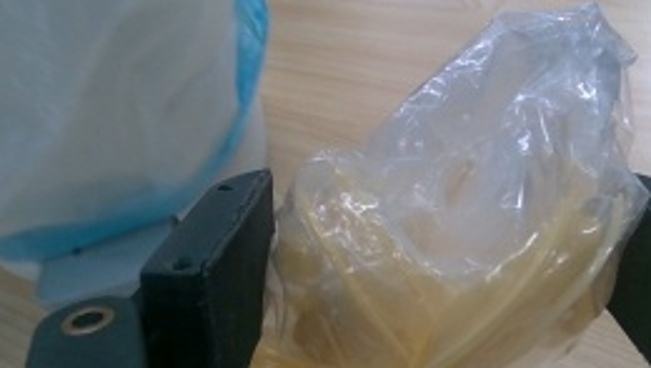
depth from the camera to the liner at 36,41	18.0 cm
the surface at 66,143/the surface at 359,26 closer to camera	The surface at 66,143
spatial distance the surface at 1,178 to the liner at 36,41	6.3 cm
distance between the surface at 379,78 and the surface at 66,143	23.1 cm
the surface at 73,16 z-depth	18.0 cm
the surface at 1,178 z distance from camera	21.6 cm
